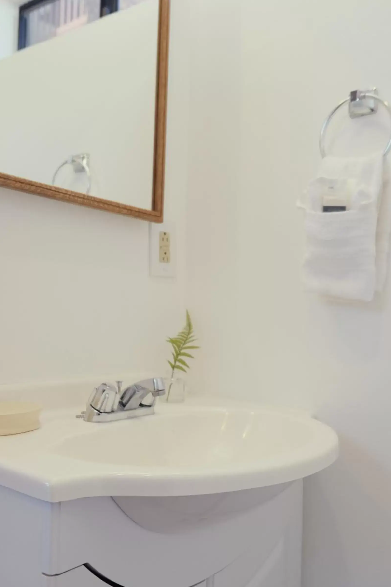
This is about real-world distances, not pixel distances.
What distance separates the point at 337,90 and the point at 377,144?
16cm

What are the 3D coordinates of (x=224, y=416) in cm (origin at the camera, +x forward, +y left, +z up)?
(112, -6, -26)

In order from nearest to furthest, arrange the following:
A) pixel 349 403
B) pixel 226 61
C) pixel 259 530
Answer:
pixel 259 530 < pixel 349 403 < pixel 226 61

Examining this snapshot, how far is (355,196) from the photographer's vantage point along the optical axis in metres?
1.01

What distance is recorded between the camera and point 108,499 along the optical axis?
697 millimetres

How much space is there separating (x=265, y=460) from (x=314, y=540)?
505 mm

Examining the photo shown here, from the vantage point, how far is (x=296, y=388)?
3.82 feet

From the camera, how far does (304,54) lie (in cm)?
120

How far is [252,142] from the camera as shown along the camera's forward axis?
4.19 feet

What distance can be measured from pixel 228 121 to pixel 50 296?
630mm

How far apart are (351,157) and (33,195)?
2.11 feet

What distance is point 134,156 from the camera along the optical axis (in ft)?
4.14

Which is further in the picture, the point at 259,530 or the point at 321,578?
the point at 321,578

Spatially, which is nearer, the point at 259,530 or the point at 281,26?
the point at 259,530

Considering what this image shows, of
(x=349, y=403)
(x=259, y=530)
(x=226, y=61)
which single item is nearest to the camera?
(x=259, y=530)

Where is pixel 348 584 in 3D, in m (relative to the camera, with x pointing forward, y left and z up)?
(1.06, -0.31, -0.59)

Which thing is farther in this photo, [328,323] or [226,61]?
[226,61]

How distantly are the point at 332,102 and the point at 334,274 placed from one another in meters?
0.39

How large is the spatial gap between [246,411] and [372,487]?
0.95ft

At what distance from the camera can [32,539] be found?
0.66 m

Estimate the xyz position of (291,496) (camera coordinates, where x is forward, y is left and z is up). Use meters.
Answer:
(1.02, -0.19, -0.40)

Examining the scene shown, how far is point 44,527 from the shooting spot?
0.64 meters

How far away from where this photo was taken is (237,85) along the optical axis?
1318 mm
